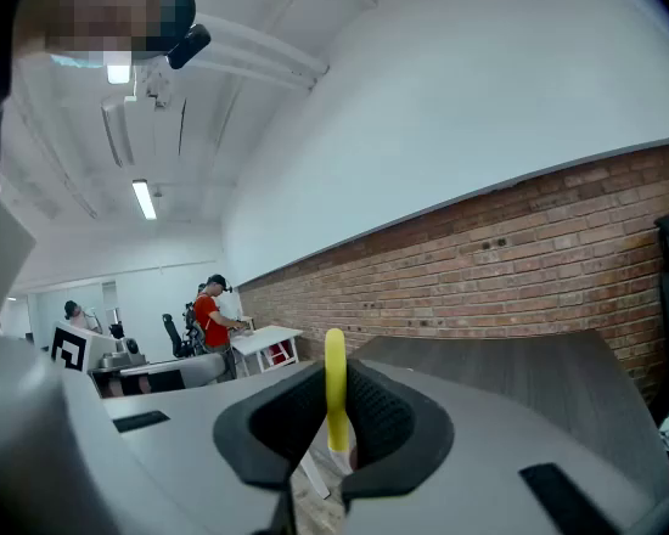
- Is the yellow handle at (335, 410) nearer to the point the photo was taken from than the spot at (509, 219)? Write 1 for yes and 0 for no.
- 1
